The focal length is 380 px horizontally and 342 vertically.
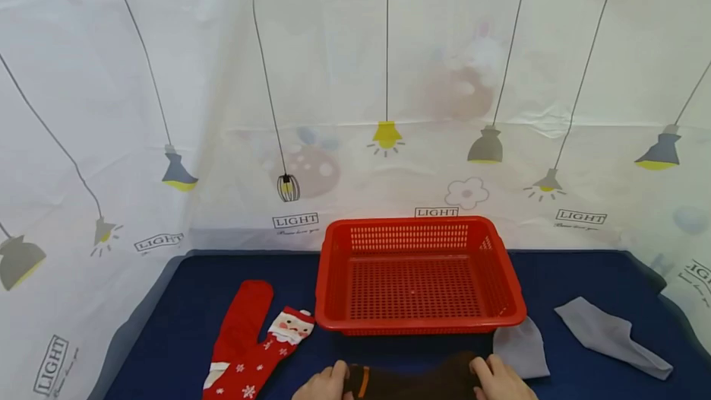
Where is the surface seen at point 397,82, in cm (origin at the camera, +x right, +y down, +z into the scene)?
(6.8, -21.1, 60.0)

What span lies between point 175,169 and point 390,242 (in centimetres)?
45.0

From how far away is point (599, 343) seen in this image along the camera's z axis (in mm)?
658

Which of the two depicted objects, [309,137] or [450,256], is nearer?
[309,137]

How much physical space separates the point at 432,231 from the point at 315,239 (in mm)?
254

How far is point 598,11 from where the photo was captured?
50.4 centimetres

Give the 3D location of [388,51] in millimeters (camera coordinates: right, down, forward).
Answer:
(50, -253, 564)

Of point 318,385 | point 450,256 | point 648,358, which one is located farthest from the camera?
point 450,256

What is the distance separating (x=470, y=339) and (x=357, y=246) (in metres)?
0.30

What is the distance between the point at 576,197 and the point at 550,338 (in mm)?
297

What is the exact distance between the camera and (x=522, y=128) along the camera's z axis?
643 mm

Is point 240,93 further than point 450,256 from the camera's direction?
No

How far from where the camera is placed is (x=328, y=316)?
2.130 feet

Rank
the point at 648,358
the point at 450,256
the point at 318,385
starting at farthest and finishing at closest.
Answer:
1. the point at 450,256
2. the point at 648,358
3. the point at 318,385

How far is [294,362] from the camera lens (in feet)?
2.24

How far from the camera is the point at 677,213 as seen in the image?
0.67 metres

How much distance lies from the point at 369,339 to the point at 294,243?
0.27m

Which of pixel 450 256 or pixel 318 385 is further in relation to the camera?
pixel 450 256

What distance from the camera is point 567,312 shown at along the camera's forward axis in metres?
0.71

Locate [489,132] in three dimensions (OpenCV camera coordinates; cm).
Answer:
(24.0, -13.6, 66.6)

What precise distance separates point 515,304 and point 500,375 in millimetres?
133

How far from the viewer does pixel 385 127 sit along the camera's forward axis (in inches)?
25.98

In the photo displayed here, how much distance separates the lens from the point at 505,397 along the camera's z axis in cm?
50.8
